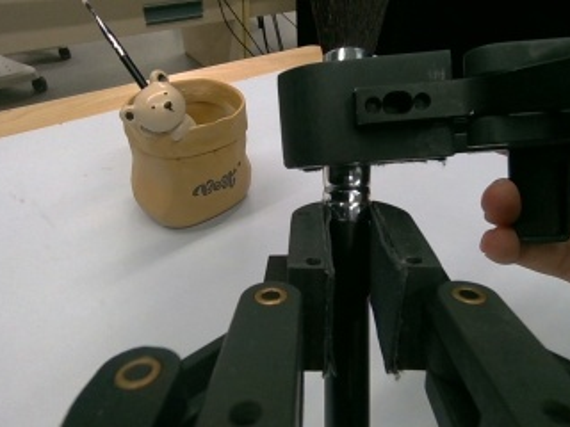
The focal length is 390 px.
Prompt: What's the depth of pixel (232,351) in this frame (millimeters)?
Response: About 57 millimeters

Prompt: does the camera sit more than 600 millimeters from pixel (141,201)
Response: No

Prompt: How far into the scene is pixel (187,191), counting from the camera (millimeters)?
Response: About 252 millimeters

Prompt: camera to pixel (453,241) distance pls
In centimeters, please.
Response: About 27.7 centimeters

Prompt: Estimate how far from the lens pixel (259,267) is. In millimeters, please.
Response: About 253 millimeters

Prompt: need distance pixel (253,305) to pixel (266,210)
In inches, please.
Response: About 8.9 inches

